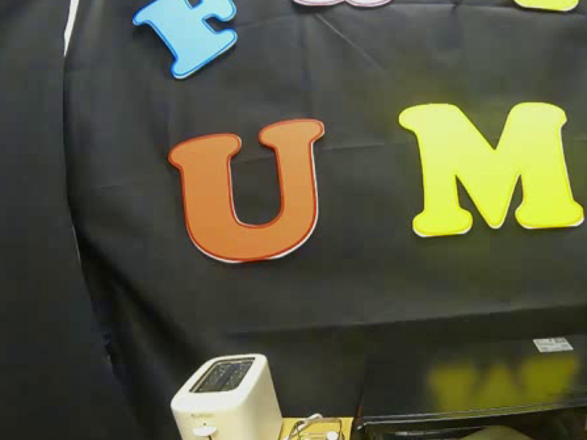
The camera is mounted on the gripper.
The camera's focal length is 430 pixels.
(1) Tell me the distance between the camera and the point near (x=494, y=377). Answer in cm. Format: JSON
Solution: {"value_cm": 40}
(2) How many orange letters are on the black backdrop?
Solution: Just one.
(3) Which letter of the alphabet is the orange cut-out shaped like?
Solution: The orange cut-out is shaped like the letter U.
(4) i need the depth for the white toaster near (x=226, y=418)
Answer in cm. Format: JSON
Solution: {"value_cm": 50}
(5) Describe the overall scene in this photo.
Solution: Large, colorful cut-out shapes are fixed to a black fabric backdrop, with some cut off by the top edge of the photo. Below them are a white appliance that looks like a toaster and, to its right, a glossy black surface with a small pale label. The black surface shows a yellow reflection.
